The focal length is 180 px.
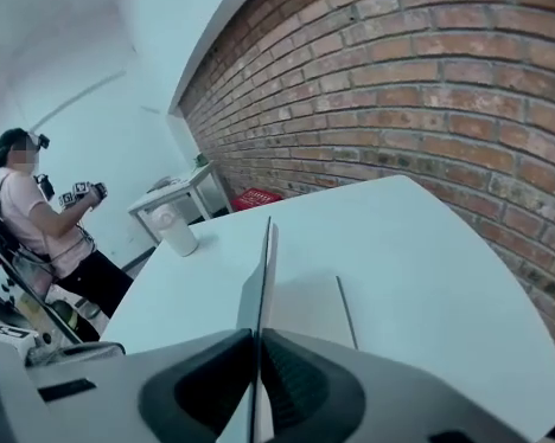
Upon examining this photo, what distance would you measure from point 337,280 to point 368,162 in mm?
462

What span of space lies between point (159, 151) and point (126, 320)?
2.09 meters

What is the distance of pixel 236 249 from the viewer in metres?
0.39

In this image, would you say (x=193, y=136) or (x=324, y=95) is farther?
(x=193, y=136)

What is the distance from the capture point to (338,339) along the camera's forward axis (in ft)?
0.59

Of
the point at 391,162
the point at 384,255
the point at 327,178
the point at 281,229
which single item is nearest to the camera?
the point at 384,255

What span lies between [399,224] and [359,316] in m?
0.21

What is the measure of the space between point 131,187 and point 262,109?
1.85 meters

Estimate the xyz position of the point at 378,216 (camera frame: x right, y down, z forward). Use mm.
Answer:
(212, -15, 353)

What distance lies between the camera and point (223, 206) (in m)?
2.26

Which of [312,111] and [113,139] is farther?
[113,139]

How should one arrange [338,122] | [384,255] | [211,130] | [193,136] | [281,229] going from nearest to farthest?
1. [384,255]
2. [281,229]
3. [338,122]
4. [211,130]
5. [193,136]

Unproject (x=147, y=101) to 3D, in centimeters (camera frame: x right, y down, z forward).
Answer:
(-140.3, -141.0, 153.6)

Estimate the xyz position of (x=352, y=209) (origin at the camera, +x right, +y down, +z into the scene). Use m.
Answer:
(0.172, -0.030, 0.399)

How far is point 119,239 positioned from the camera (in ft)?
5.62

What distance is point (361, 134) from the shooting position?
52.2 cm

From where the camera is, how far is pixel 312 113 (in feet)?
2.02

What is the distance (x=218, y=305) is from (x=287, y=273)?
13.2 centimetres

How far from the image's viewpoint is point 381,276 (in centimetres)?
24.2

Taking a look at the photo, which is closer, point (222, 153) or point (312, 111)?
point (312, 111)

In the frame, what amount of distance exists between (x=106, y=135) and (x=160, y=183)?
0.97 m

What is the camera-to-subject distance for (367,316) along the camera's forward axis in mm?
199

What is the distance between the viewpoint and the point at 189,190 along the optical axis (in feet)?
4.17
